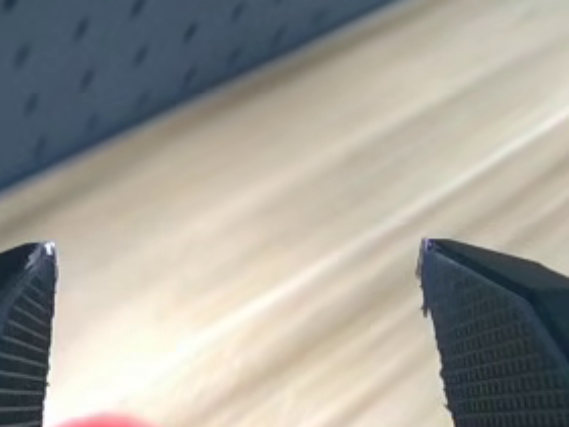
Between pixel (92, 75) and pixel (519, 104), which is at greater depth? Use a full sentence.

Ranking pixel (92, 75) and pixel (519, 104) by depth, the farther comes out as pixel (519, 104).

I'm trying to figure out if pixel (21, 37) or pixel (124, 110) is closer to the camera. Which? Use a full sentence.

In the comparison between pixel (21, 37) and pixel (124, 110), the closer to the camera is pixel (21, 37).

How far back from the lens is pixel (195, 243)? Use a full sentence.

The distance from the camera to pixel (195, 243) is 308 millimetres.

